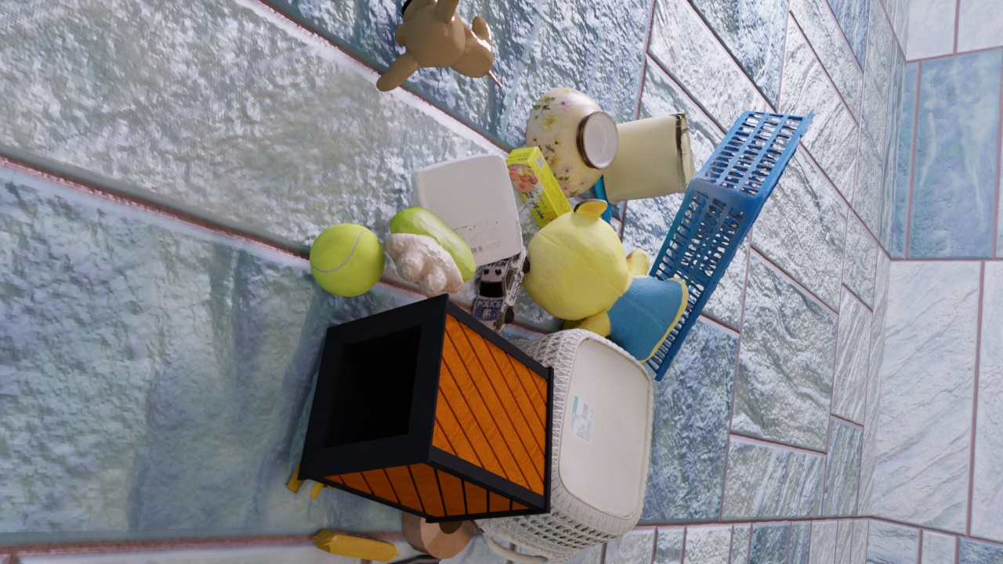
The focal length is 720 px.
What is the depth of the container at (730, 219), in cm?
101.1
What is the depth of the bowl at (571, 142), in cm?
91.0
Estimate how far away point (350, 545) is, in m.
0.666
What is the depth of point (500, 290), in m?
0.789
